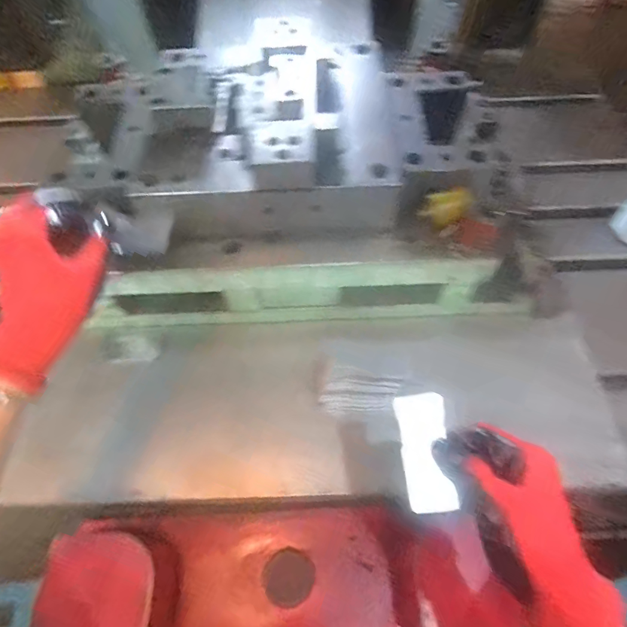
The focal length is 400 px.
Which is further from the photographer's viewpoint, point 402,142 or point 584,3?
point 584,3

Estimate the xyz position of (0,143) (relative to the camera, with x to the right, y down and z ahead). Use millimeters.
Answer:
(-623, -337, 801)

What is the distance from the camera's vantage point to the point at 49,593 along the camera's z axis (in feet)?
1.383

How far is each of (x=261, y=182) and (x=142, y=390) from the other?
1.025ft

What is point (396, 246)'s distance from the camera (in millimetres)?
468

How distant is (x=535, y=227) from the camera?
611 millimetres

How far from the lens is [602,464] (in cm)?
46.5

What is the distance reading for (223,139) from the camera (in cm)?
43.9

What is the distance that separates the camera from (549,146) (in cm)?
86.4

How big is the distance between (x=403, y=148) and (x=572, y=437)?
0.390 m

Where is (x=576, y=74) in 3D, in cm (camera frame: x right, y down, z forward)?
(51.4, -46.7, 78.7)

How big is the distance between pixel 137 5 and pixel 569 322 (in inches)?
43.41

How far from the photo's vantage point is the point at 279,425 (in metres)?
0.503

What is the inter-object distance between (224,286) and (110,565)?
1.096 feet

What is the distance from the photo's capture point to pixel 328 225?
0.461 metres

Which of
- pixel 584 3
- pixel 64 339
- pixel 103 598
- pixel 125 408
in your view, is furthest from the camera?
pixel 584 3

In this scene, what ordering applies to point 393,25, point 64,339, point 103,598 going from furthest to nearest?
1. point 393,25
2. point 103,598
3. point 64,339

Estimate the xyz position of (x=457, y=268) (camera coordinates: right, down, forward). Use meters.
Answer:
(0.164, -0.051, 0.460)

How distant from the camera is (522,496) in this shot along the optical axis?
272 millimetres

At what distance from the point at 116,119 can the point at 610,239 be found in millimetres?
714

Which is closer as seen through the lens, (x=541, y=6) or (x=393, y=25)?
(x=541, y=6)

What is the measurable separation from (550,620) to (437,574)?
23.6 centimetres
